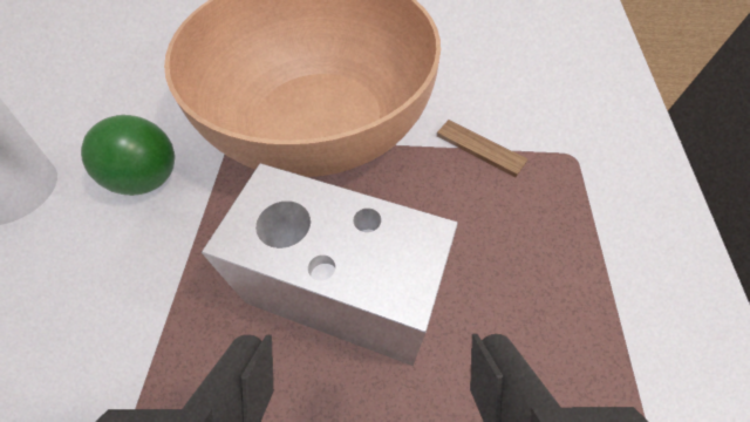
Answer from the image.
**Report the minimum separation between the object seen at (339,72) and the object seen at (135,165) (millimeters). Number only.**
23

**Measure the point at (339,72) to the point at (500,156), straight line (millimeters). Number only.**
166

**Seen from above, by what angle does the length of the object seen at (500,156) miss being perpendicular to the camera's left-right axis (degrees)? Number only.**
52

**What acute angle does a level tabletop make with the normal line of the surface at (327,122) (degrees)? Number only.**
90

